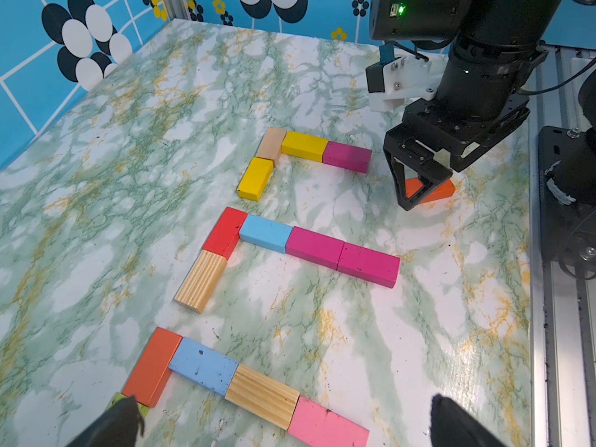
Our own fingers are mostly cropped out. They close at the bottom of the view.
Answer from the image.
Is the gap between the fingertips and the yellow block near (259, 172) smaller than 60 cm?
Yep

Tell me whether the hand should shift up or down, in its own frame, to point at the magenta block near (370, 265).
Down

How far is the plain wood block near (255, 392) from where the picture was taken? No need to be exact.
26 cm

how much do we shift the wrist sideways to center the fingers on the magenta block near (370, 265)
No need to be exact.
10 cm right

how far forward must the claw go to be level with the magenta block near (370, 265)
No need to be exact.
21 cm

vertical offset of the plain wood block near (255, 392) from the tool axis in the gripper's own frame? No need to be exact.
14 cm down

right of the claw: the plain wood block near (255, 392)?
Nope

